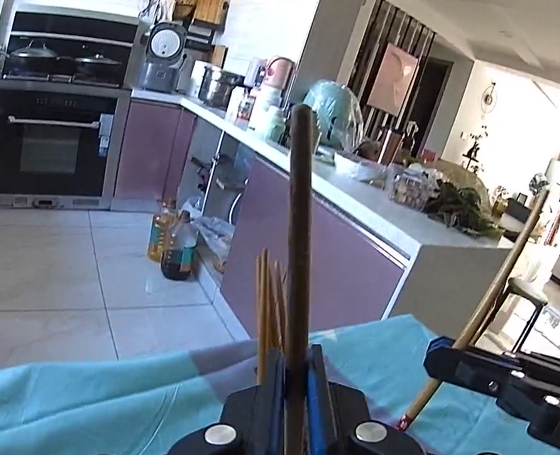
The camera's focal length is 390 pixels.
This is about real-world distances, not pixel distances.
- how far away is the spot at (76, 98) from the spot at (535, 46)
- Straight line: 13.3 ft.
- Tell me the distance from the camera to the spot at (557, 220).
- Looks like 15.9 ft.
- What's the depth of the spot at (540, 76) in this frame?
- I'd say 11.5 ft.
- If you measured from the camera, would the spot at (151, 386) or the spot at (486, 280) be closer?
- The spot at (151, 386) is in front.
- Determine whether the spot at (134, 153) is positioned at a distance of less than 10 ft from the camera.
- Yes.
